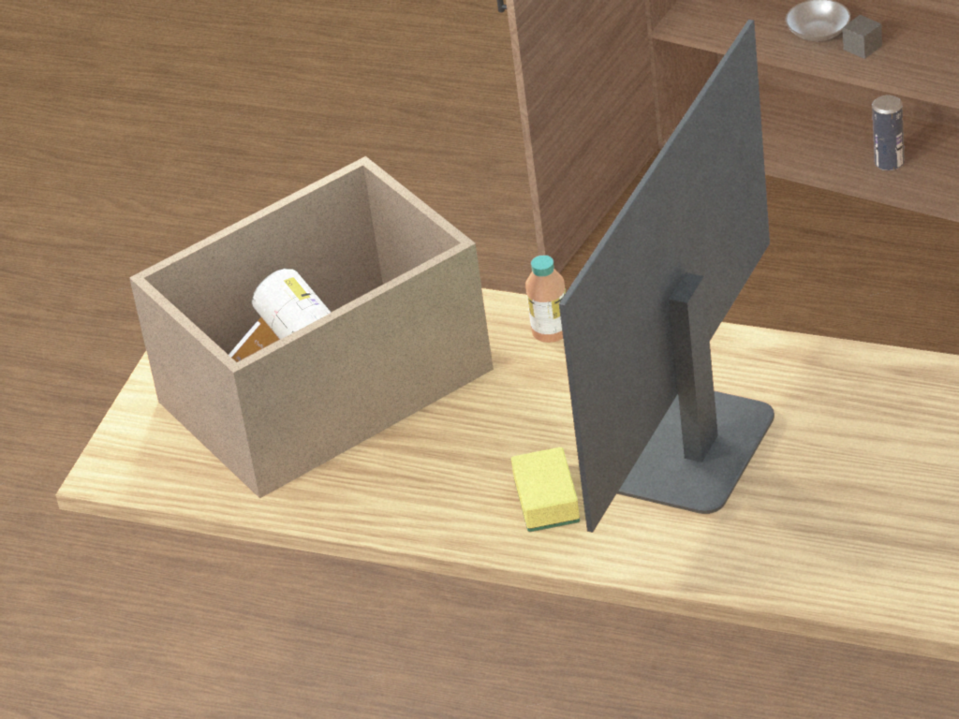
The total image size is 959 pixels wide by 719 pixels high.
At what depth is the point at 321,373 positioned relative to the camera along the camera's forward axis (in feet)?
14.341

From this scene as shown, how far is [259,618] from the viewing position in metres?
5.310

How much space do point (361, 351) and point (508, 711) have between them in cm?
91.0

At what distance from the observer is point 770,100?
6.171m

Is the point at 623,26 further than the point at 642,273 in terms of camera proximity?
Yes

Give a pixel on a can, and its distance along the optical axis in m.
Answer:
(287, 302), 4.432 m

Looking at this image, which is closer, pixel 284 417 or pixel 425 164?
pixel 284 417

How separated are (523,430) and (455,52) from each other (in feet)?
6.808

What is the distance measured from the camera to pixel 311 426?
14.464ft

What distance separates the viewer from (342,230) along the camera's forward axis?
4617 millimetres

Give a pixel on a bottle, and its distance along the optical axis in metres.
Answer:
[545,300], 4.545 metres

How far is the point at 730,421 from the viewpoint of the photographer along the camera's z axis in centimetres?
441.6

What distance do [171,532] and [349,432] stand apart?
1094mm

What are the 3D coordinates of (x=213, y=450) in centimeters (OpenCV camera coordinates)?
(-35.4, 12.2, 448.6)

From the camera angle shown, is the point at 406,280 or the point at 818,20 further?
the point at 818,20

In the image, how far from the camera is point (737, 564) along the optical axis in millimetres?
4226

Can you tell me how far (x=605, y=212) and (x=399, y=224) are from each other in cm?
145.6

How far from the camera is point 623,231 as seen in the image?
4011mm

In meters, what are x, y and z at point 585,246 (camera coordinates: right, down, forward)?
(0.187, -0.199, 5.930)
